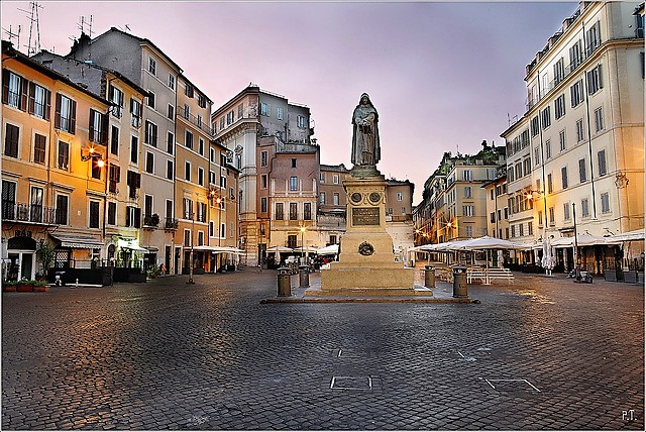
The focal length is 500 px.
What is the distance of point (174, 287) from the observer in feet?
89.4

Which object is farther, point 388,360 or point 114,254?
point 114,254

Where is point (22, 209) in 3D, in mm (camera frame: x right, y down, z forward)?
(-16727, -365, 27672)

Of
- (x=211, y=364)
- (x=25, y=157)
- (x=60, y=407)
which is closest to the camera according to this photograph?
(x=60, y=407)

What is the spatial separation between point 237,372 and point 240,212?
207 feet

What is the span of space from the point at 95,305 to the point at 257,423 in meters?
13.9

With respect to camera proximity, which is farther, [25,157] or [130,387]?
[25,157]

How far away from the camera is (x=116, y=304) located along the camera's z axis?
17.0m

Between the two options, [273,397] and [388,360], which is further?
[388,360]

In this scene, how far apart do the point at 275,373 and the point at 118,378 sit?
199cm

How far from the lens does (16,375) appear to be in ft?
21.3

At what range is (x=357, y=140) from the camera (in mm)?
18969

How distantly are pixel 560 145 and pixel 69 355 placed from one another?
44705mm

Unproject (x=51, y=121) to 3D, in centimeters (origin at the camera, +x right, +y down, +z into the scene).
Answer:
(-1663, -579, 3048)

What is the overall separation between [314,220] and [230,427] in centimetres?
6326

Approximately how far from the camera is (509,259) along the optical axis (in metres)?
57.3

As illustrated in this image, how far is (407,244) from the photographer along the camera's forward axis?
7869cm

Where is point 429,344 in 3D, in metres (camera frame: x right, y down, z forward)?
(1.83, 2.21, 8.52)

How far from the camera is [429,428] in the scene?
14.9 ft

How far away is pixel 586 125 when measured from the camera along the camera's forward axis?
38.4 meters

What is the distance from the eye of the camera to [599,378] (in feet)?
20.2

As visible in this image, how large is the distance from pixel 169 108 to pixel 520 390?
4491cm

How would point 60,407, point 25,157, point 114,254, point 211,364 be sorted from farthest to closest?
1. point 114,254
2. point 25,157
3. point 211,364
4. point 60,407
